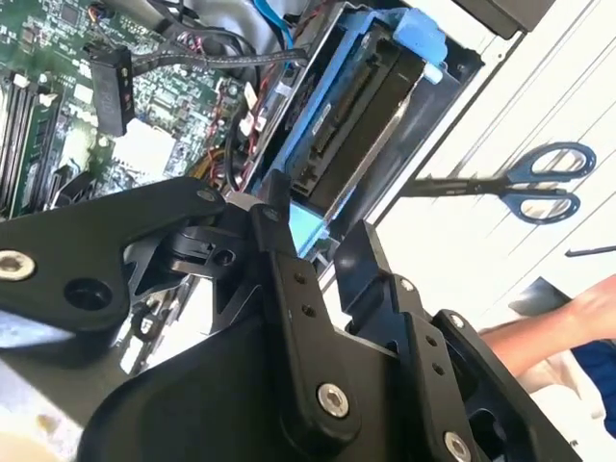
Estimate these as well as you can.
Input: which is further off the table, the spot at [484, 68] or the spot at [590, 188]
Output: It's the spot at [484, 68].
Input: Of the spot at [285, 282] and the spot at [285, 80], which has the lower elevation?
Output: The spot at [285, 80] is lower.
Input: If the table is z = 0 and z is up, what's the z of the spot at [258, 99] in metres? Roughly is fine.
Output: It's 0.07 m up.
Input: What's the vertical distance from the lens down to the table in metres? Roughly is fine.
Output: The camera is at 0.35 m.
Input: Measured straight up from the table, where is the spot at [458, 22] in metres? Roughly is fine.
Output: Its height is 0.16 m.
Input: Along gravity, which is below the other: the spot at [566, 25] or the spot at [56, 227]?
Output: It's the spot at [566, 25].
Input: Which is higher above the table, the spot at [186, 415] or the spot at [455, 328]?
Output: It's the spot at [186, 415].
